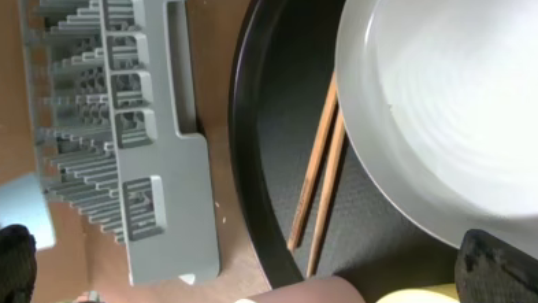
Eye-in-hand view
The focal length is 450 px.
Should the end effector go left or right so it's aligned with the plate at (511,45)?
I'm going with right.
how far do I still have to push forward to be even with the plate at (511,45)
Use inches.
Close to 5.6 in.
